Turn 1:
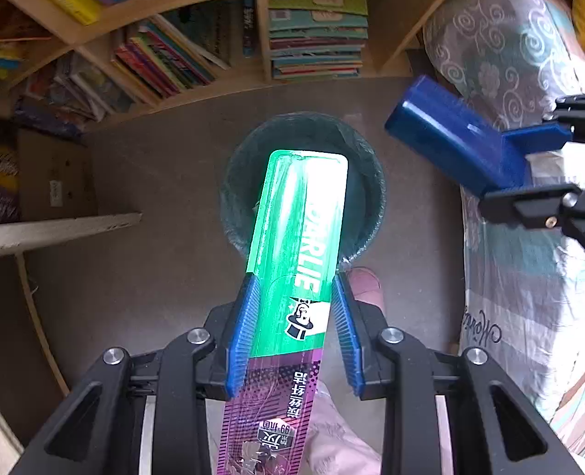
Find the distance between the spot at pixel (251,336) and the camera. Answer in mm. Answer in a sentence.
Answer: That's 100 millimeters.
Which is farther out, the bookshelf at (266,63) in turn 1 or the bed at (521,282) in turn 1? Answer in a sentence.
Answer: I'd go with the bookshelf.
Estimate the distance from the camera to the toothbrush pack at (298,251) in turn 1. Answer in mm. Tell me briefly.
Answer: Around 127 millimeters.
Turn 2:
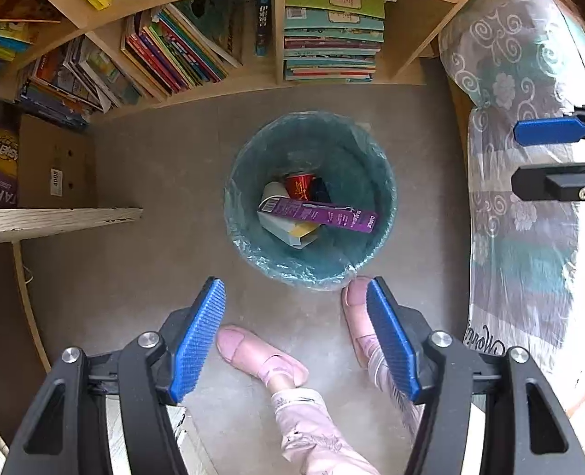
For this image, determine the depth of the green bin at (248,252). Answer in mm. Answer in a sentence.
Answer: It's roughly 382 millimeters from the lens.
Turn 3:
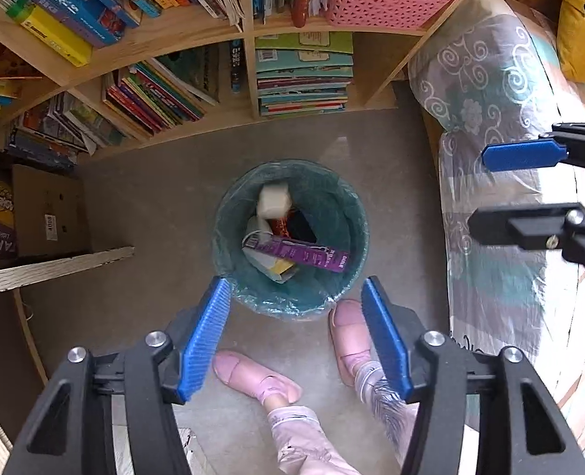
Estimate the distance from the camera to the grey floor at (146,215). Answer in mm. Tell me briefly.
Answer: Close to 661 millimeters.
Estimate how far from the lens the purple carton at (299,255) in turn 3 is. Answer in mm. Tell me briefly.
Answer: About 517 millimeters from the camera.
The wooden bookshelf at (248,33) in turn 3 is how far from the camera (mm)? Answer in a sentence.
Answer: The wooden bookshelf at (248,33) in turn 3 sits about 310 millimeters away.
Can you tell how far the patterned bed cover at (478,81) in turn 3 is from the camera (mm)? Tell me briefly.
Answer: 362 millimeters from the camera.
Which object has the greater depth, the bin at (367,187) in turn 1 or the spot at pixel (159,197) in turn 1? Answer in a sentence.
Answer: The spot at pixel (159,197) in turn 1 lies farther out.
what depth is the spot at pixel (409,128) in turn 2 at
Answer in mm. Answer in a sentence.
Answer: The camera is 651 millimeters from the spot at pixel (409,128) in turn 2.
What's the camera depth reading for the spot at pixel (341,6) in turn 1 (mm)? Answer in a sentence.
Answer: The camera is 388 millimeters from the spot at pixel (341,6) in turn 1.
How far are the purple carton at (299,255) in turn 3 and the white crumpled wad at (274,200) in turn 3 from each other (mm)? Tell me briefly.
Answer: Looks like 120 millimeters.
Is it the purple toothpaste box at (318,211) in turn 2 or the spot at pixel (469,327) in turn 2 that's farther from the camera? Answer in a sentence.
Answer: I think the spot at pixel (469,327) in turn 2.
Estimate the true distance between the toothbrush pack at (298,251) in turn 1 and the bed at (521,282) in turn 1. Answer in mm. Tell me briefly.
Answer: Close to 501 millimeters.
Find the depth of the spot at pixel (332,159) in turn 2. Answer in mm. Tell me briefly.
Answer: Roughly 504 millimeters from the viewpoint.
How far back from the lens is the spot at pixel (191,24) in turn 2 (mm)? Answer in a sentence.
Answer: It's roughly 395 millimeters from the lens.
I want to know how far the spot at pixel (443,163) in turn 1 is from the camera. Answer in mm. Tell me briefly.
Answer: Close to 117 millimeters.
